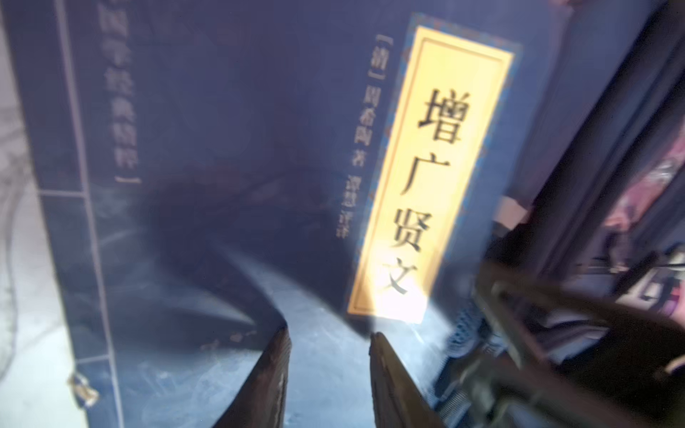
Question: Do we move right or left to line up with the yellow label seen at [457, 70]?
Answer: Right

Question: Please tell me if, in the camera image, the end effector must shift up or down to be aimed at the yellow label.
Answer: Up

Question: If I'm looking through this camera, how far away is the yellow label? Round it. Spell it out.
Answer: Seven centimetres

